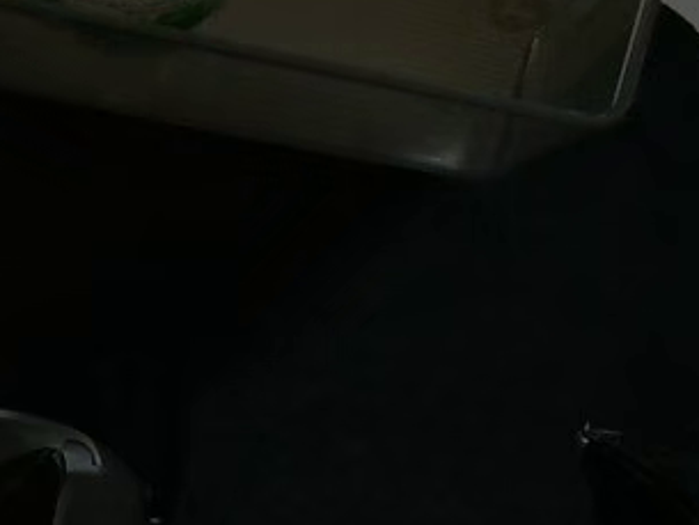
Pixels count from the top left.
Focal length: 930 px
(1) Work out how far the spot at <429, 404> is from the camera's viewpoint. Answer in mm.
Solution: approximately 589 millimeters
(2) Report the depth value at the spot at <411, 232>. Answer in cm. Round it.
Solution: approximately 60 centimeters
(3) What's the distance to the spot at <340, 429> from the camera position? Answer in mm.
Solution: approximately 579 millimeters
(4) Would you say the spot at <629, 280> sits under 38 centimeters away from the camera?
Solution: no
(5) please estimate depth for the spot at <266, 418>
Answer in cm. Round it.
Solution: approximately 57 centimeters
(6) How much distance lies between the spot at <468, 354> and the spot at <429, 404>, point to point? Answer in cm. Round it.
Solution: approximately 4 centimeters
